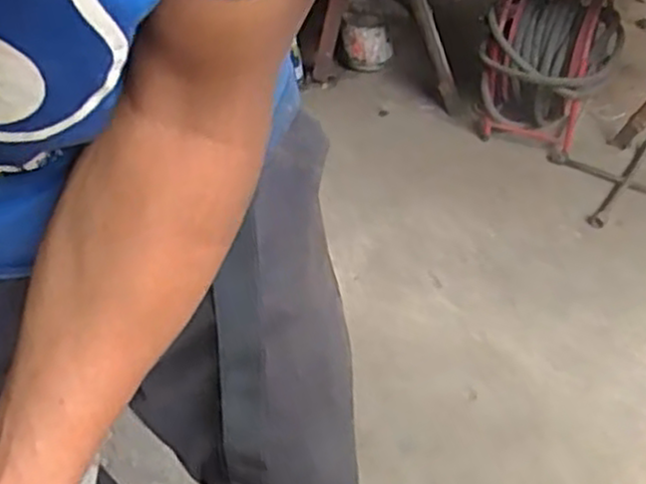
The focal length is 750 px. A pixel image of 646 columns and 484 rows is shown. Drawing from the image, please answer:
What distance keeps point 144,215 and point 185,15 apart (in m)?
0.098

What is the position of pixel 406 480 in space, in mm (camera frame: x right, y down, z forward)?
(131, 367, 1167)

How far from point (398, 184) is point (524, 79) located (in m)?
0.372

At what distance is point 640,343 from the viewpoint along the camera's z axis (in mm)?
1327

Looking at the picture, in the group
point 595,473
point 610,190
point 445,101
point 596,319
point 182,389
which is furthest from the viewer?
point 445,101

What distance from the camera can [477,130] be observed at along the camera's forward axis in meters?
1.818

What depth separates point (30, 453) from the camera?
381 millimetres

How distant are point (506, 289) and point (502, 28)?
23.79 inches

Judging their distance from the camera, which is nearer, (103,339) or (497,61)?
(103,339)

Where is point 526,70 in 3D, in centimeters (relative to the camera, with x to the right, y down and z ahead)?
(45.1, -38.0, 160.3)

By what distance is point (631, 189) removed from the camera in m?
1.593

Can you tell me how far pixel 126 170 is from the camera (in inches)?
13.86

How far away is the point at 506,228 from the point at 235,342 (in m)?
1.142

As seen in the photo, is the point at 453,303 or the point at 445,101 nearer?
the point at 453,303

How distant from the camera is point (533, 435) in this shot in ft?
3.877

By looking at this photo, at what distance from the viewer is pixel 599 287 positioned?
4.662ft

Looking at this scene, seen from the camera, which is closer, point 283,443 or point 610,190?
point 283,443

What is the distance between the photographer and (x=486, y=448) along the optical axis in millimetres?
1178

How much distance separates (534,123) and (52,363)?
1.577m

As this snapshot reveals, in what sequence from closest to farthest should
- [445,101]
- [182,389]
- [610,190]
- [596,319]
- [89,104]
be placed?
1. [89,104]
2. [182,389]
3. [596,319]
4. [610,190]
5. [445,101]

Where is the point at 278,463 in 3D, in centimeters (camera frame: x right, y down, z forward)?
(-3.2, 16.9, 59.0)

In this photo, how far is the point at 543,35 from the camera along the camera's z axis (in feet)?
5.312

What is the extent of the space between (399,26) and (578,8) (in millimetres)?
499
